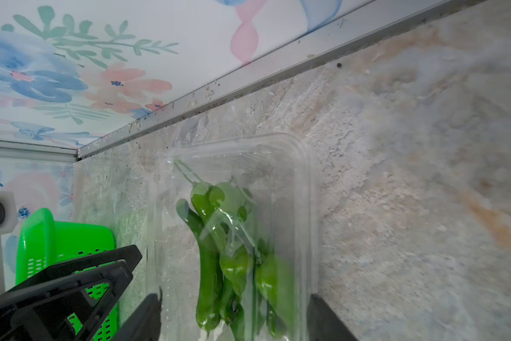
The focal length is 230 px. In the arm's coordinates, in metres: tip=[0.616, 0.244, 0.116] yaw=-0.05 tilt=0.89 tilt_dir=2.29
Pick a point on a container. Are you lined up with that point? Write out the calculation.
Container: at (257, 171)
Going straight down, the gripper lands at: (326, 264)
Offset right in the picture: about -0.057 m
Offset up in the picture: about 0.067 m
Picture right, in the arm's axes = (cos(yaw), sin(yaw)) = (cos(-0.05), sin(-0.05)) = (0.999, -0.050)
Picture up, in the arm's axes = (-sin(yaw), cos(yaw)) = (0.050, 0.999)
Move = offset right * picture right + offset up * picture up = -0.057 * (0.999, -0.050) + 0.067 * (0.050, 0.999) = (-0.054, 0.070) m
New position = tip + move = (0.616, 0.244) + (-0.054, 0.070) = (0.562, 0.314) m
Length of the move = sqrt((-0.054)^2 + 0.070^2) = 0.088 m
Lined up (within 0.02 m)? 0.088 >= 0.02, so no
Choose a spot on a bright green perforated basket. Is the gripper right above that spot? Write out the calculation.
Bright green perforated basket: at (52, 241)
Going straight down, the gripper lands at: (326, 264)
Offset right in the picture: about -0.326 m
Offset up in the picture: about -0.007 m (as if seen from straight overhead; perspective puts the point's pixel above the landing spot)
Picture right, in the arm's axes = (cos(yaw), sin(yaw)) = (cos(-0.05), sin(-0.05)) = (0.999, -0.050)
Picture up, in the arm's axes = (-sin(yaw), cos(yaw)) = (0.050, 0.999)
Move = offset right * picture right + offset up * picture up = -0.326 * (0.999, -0.050) + (-0.007) * (0.050, 0.999) = (-0.326, 0.009) m
New position = tip + move = (0.616, 0.244) + (-0.326, 0.009) = (0.290, 0.253) m
Length of the move = sqrt((-0.326)^2 + 0.009^2) = 0.326 m
Lined up (within 0.02 m)? 0.326 >= 0.02, so no
